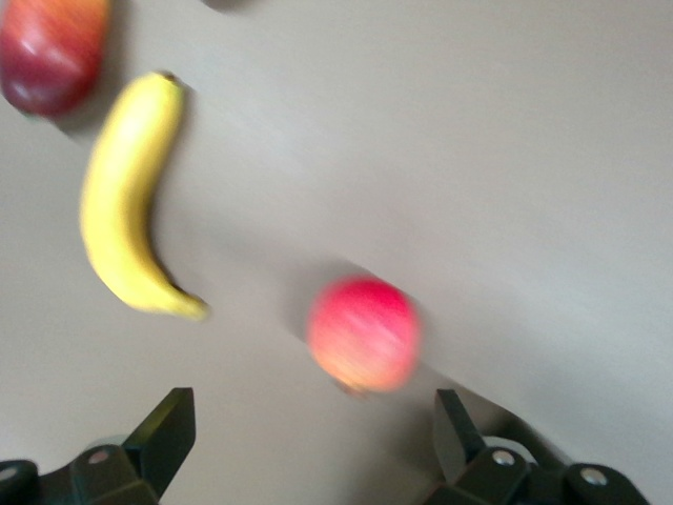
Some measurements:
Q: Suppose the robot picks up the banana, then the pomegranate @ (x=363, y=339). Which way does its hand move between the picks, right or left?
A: Right.
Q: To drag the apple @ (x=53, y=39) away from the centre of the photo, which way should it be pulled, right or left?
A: Left.
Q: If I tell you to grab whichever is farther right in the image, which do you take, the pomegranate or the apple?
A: The pomegranate.
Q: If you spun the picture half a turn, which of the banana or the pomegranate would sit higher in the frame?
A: The pomegranate.
